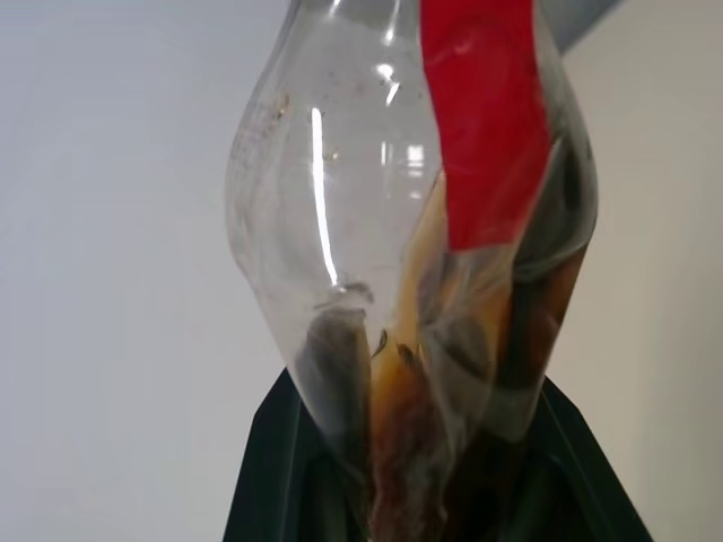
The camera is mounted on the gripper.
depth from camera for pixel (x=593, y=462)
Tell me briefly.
From where the picture was taken, pixel (x=593, y=462) is about 0.066 metres away.
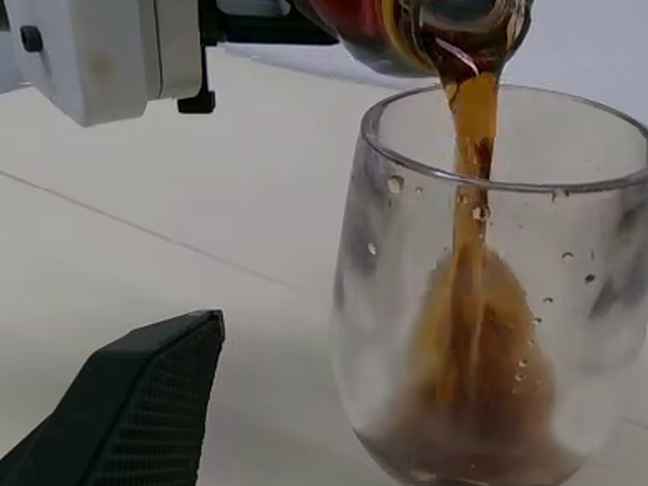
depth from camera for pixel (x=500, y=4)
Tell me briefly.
From where the picture was taken, pixel (x=500, y=4) is about 0.122 metres away.
